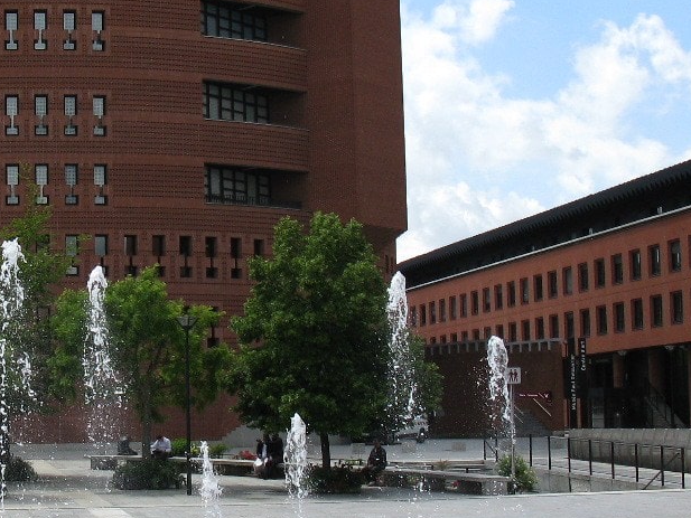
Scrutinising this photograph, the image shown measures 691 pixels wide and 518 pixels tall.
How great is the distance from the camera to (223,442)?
54.6m

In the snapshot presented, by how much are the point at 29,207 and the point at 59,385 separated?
20641 millimetres

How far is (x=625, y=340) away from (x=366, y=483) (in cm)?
4422

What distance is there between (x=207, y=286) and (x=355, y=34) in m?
12.5

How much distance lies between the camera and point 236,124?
60302 millimetres

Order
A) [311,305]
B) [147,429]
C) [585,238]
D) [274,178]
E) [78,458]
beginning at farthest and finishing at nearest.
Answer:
[585,238] → [274,178] → [78,458] → [147,429] → [311,305]

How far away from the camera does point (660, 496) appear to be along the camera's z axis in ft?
96.4

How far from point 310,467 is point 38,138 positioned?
28.1 meters

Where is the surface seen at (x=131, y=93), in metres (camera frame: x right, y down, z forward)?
(-8.50, -6.64, 58.13)

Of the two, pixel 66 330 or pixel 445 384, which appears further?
pixel 445 384

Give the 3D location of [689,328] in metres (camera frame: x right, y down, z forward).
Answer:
(15.73, 3.22, 71.06)

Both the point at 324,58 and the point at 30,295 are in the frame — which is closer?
the point at 30,295

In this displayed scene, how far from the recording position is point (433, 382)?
127ft

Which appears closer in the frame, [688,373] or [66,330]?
[66,330]

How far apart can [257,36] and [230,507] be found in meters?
38.9

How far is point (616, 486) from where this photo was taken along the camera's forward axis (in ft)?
115

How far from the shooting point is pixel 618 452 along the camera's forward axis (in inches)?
1703

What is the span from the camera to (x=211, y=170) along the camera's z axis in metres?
61.5

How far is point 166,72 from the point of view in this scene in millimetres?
58643

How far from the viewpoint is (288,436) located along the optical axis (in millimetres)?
35886

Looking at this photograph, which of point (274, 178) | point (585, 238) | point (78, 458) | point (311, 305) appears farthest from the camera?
point (585, 238)

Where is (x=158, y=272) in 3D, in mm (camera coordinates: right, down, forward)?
(-7389, 533, 57884)

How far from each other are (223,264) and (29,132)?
9460 mm
